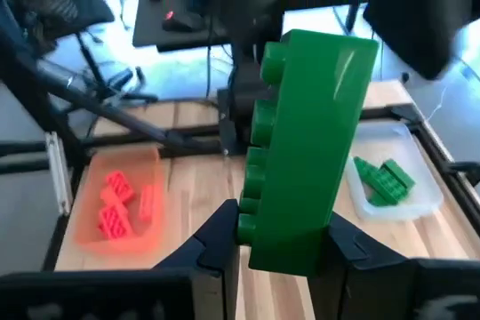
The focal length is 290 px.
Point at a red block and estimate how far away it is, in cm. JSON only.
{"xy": [116, 180], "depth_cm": 55.8}
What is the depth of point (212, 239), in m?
0.073
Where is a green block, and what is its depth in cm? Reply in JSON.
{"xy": [318, 63], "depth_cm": 6.8}
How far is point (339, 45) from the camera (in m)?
0.065
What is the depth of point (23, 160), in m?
0.619
